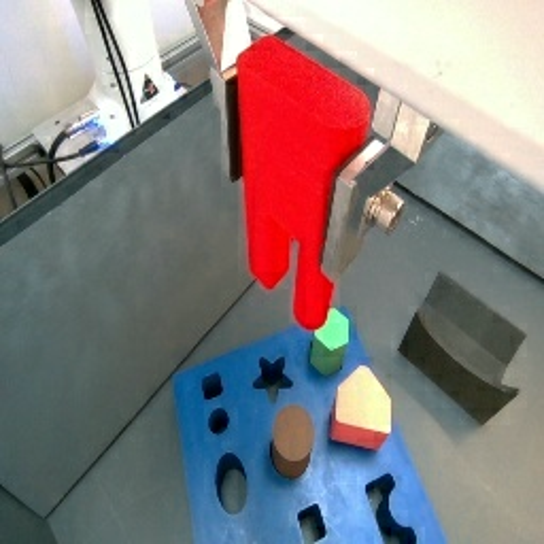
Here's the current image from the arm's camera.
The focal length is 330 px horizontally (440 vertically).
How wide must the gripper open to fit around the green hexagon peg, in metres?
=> 0.036m
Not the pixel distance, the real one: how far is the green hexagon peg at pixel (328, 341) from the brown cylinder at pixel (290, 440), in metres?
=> 0.090m
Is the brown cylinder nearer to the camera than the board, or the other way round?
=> The brown cylinder
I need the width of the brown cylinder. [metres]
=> 0.036m
